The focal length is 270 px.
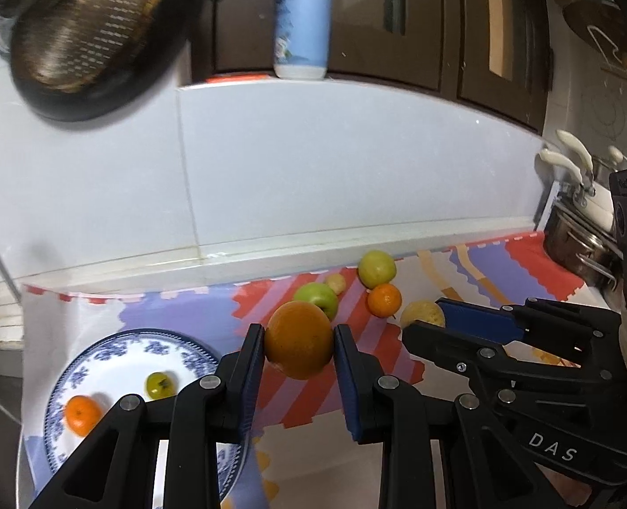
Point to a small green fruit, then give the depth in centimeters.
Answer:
(161,384), 19.0 centimeters

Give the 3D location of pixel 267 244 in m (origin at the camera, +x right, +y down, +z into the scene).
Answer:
(-0.057, -0.013, 0.336)

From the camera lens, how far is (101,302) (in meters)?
0.268

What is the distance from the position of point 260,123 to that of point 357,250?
205 mm

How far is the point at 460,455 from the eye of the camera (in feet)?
0.162

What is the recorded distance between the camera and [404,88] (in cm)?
33.1

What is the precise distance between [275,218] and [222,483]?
0.280 meters

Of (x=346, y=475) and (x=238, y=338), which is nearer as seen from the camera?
(x=346, y=475)

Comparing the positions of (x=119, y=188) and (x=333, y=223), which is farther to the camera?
(x=333, y=223)

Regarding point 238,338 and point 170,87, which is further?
point 238,338

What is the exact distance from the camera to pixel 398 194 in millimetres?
356

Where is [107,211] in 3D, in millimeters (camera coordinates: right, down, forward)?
(-233, -52, 243)

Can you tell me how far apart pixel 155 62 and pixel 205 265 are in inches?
9.25

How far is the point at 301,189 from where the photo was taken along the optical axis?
310mm

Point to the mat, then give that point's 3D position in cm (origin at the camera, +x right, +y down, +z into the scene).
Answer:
[456,266], at (23.7, 1.9, 40.6)

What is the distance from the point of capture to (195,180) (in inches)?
10.41

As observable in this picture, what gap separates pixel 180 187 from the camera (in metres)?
0.262

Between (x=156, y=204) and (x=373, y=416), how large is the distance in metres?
0.291

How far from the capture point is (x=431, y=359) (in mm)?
123

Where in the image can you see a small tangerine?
(81,414)
